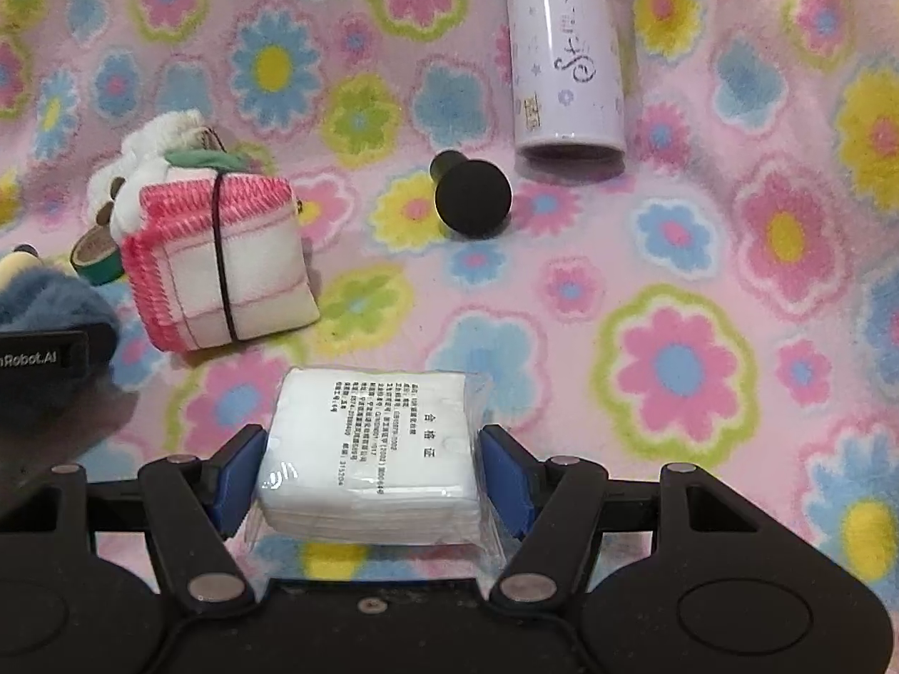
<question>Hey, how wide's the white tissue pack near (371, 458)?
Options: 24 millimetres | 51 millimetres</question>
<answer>51 millimetres</answer>
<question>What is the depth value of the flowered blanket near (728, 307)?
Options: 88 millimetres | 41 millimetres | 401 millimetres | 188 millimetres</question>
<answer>188 millimetres</answer>
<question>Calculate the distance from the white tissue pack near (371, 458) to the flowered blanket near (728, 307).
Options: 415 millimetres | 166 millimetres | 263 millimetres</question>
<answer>166 millimetres</answer>
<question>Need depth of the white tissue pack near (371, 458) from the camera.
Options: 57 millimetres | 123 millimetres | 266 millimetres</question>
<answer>123 millimetres</answer>
